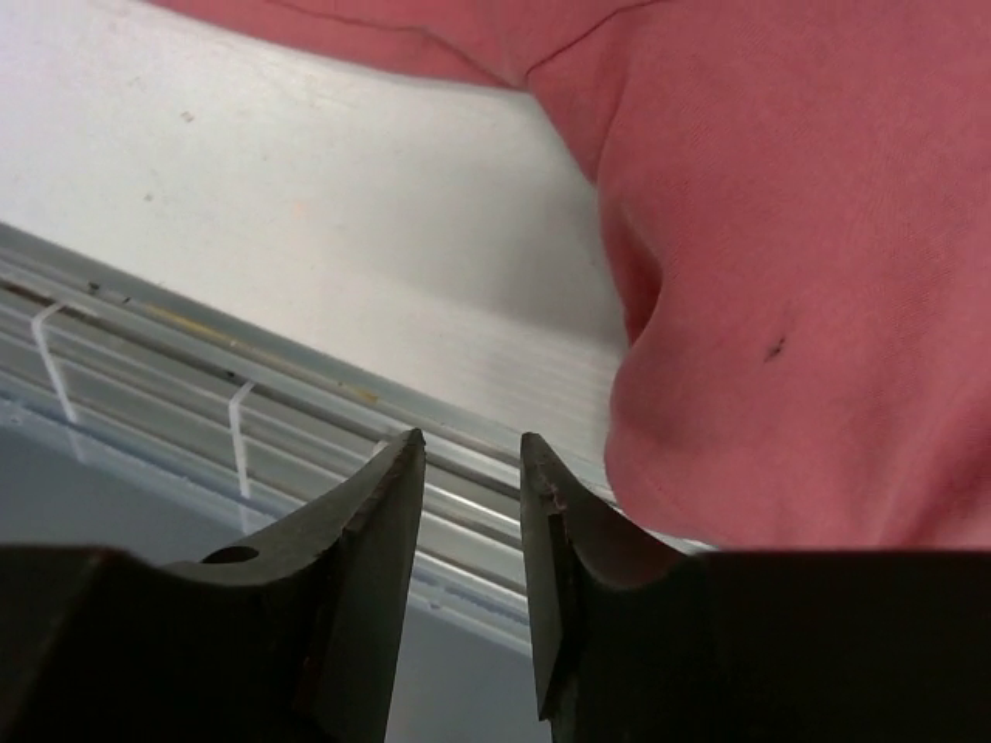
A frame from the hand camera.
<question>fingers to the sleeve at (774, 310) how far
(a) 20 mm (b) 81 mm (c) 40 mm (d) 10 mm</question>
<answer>(b) 81 mm</answer>
